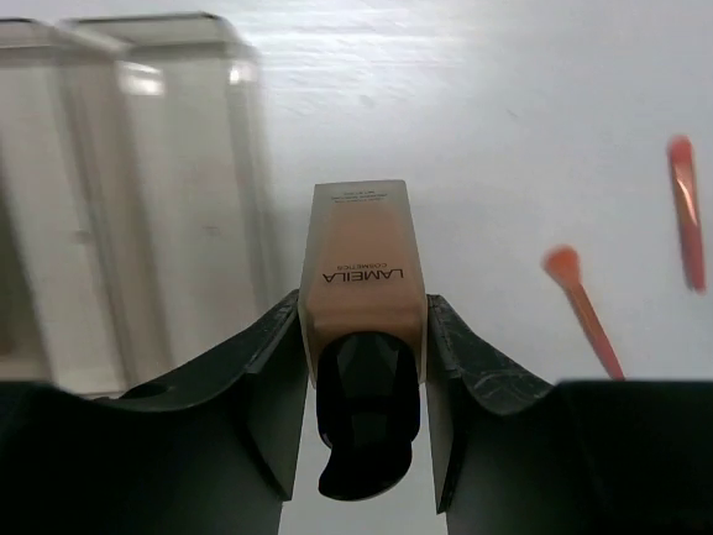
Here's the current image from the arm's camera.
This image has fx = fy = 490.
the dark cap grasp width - 0.9 inches.
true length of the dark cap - 1.4 inches.
